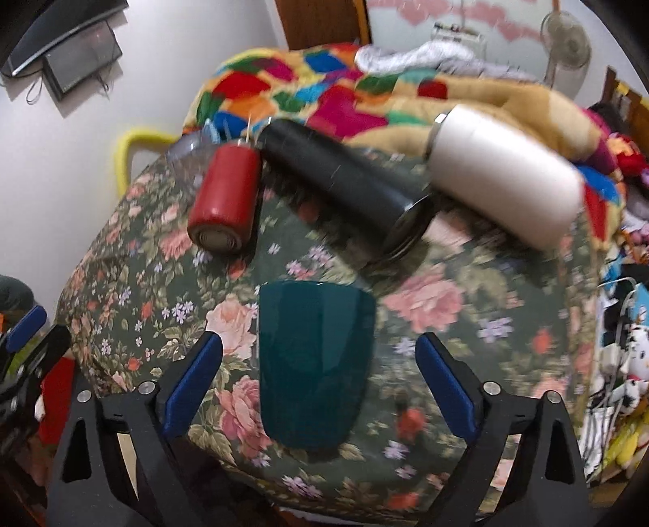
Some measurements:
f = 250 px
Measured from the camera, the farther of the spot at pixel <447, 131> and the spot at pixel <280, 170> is the spot at pixel <280, 170>.
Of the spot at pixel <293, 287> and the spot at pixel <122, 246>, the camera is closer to the spot at pixel <293, 287>.
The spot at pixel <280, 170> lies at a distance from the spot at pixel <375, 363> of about 19cm.
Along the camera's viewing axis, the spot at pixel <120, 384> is 19cm out.
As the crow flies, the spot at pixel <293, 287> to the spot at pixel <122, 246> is 39cm.
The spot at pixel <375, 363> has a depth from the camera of 16cm.
